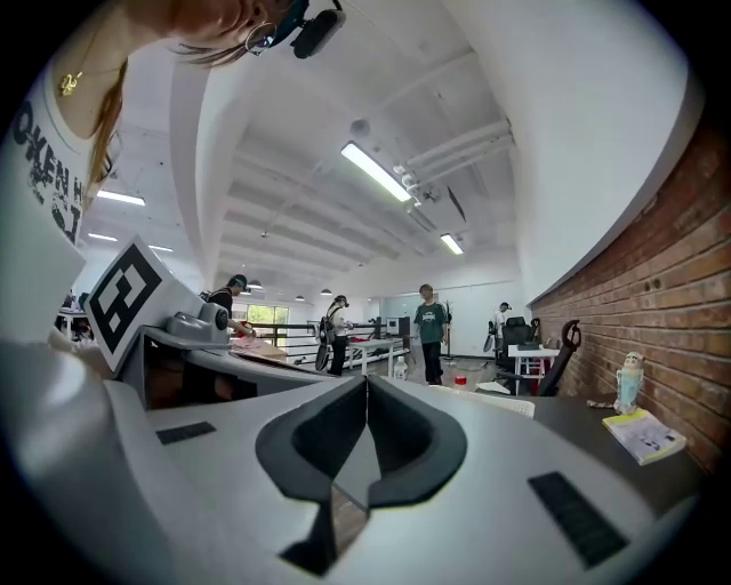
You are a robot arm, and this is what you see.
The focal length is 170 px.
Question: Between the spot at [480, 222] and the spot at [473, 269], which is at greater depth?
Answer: spot at [473, 269]

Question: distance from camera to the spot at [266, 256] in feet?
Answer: 18.4

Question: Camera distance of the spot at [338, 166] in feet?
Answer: 7.8

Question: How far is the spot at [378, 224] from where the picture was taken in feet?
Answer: 13.2

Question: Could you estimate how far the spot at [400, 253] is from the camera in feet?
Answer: 20.4

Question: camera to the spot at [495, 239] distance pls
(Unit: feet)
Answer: 13.0

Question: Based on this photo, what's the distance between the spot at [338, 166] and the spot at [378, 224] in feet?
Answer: 6.0

